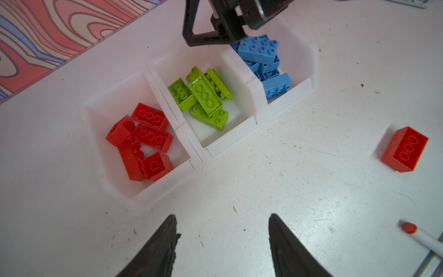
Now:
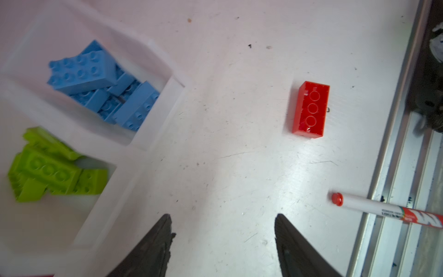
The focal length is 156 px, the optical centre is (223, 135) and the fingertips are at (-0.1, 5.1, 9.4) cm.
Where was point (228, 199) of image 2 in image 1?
[311, 182]
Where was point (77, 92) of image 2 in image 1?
[245, 59]
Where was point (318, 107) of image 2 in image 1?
[414, 149]
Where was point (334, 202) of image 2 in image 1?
[405, 229]
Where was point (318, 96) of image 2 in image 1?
[415, 141]
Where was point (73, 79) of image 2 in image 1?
[254, 50]
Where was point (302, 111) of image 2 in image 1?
[399, 146]
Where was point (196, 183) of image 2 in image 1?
[289, 158]
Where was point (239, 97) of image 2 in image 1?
[342, 116]
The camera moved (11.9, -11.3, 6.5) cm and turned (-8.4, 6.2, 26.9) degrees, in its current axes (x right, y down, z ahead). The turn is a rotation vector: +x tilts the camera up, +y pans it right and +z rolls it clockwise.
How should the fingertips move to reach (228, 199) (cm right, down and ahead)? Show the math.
In image 1: (311, 182)
Lens distortion: small
Corrected for the turn = (311, 182) rotated by (8.4, -6.2, -26.9) degrees = (295, 119)
Shift in y = 119 − 199 = -80 px
Pixels from centre = 119 − 135 = -16 px
Depth = (focal length × move down − pixels from centre × move ahead) / shift = (156 × (-11.3) − (-16) × 6.5) / (-80) = (-1762.8 − (-104)) / (-80) = -1658.8 / (-80) = 20.7 cm
Right of the camera ≈ 0.8 cm
Down from the camera ≈ 7.9 cm
From the fingertips = (right, down, depth) − fingertips = (0.8, 7.9, 20.7) − (-0.1, 5.1, 9.4) = (0.9, 2.8, 11.3) cm
Would the fingertips close on that exact spot? no
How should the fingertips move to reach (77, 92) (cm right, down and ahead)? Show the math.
In image 1: (245, 59)
Lens distortion: small
Corrected for the turn = (245, 59) rotated by (8.4, -6.2, -26.9) degrees = (184, 31)
Shift in x = 184 − 77 = 107 px
Pixels from centre = 184 − 223 = -39 px
Depth = (focal length × move right − pixels from centre × move ahead) / shift = (156 × 11.9 − (-39) × 6.5) / 107 = (1856.4 − (-253.5)) / 107 = 2109.9 / 107 = 19.7 cm
Right of the camera ≈ -18.6 cm
Down from the camera ≈ -5.2 cm
From the fingertips = (right, down, depth) − fingertips = (-18.6, -5.2, 19.7) − (-0.1, 5.1, 9.4) = (-18.5, -10.3, 10.3) cm
Would the fingertips close on that exact spot? no
